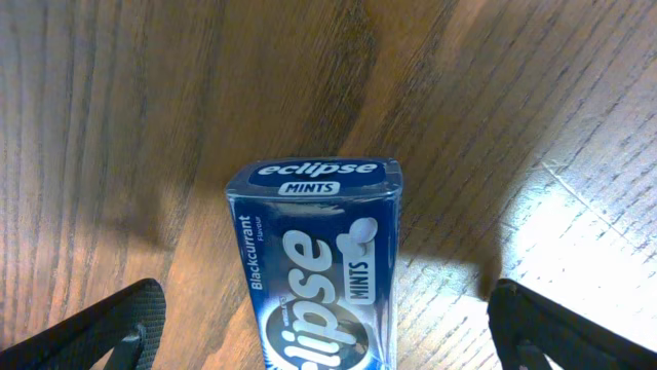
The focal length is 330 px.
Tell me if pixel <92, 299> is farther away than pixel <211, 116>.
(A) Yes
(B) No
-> (A) Yes
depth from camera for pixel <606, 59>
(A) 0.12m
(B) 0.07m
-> (B) 0.07m
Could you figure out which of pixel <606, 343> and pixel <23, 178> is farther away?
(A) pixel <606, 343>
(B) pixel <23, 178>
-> (B) pixel <23, 178>
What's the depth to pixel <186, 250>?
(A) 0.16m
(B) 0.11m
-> (B) 0.11m
